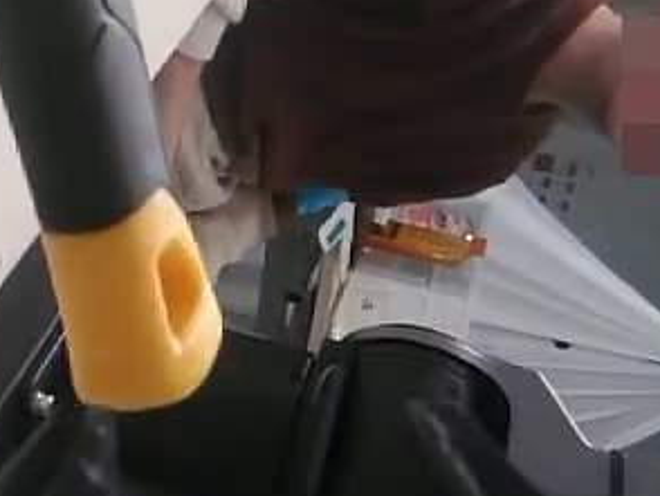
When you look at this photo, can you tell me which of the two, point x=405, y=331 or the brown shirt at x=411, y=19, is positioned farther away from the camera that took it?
brown shirt at x=411, y=19
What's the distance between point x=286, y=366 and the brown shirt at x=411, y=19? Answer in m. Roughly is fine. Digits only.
0.69
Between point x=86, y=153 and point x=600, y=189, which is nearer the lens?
point x=86, y=153
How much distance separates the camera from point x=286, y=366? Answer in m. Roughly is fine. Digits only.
0.39
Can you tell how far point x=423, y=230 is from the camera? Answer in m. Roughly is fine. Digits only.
1.97
